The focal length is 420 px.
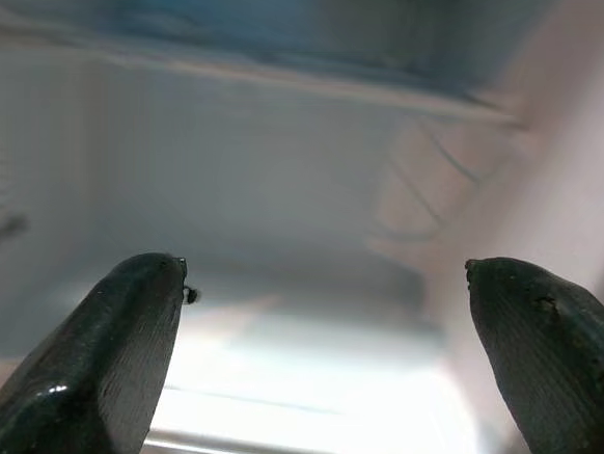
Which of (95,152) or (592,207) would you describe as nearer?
(592,207)

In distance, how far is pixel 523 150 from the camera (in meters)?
0.274

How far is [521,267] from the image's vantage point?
0.274 ft

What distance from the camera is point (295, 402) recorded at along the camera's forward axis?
0.275 meters

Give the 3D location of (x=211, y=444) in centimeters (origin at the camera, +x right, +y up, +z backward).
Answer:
(-5.3, -12.6, -24.3)

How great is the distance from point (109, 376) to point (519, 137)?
29.2 centimetres

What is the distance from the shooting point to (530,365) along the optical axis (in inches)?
2.93

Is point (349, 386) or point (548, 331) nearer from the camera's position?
point (548, 331)

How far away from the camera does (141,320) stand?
7.1 centimetres

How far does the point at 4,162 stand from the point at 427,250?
1.108 feet

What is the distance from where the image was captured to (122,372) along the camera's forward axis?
0.210 feet

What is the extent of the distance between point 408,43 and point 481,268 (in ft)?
1.398

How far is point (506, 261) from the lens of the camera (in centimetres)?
8.9

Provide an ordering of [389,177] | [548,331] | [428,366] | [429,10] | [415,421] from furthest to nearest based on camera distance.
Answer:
1. [429,10]
2. [389,177]
3. [428,366]
4. [415,421]
5. [548,331]

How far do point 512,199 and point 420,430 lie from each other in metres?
0.162

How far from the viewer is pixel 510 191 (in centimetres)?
28.4

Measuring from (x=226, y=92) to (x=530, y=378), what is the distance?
32.1cm

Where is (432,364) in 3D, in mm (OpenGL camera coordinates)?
(101, -107, -330)

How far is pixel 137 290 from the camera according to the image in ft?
0.242

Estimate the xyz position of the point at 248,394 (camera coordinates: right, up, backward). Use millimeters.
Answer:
(-35, -109, -274)

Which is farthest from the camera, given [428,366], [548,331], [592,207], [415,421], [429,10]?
[429,10]

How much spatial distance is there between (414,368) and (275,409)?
0.386ft

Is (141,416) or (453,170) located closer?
(141,416)
